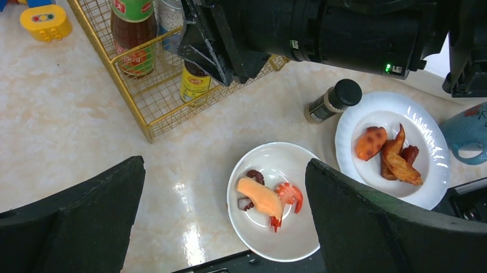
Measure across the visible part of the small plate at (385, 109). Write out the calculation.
Actual size: about 20.3 cm
Edge pixels: (339, 121), (449, 167)
Size in pixels = sqrt((449 - 339)^2 + (167 - 121)^2) = 119 px
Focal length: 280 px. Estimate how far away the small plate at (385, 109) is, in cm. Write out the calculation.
Depth = focal length * actual size / size in pixels = 280 * 20.3 / 119 = 47.8 cm
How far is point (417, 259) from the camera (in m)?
0.063
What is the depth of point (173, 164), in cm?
42.6
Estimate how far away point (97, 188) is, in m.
0.099
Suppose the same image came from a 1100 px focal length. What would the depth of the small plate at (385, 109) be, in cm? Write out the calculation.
Depth = focal length * actual size / size in pixels = 1100 * 20.3 / 119 = 187.6 cm
